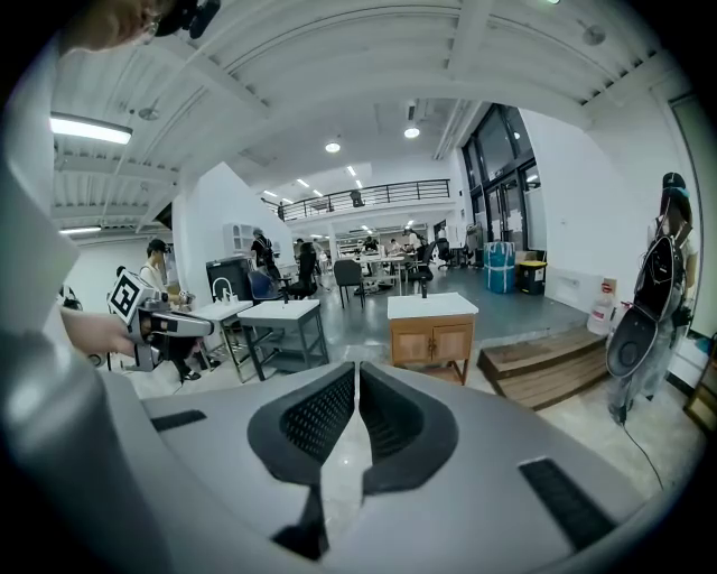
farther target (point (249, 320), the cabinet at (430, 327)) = point (249, 320)
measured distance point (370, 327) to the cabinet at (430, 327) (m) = 1.0
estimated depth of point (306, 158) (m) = 5.4
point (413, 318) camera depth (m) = 1.1
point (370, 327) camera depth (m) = 2.0
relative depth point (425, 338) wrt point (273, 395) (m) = 1.0
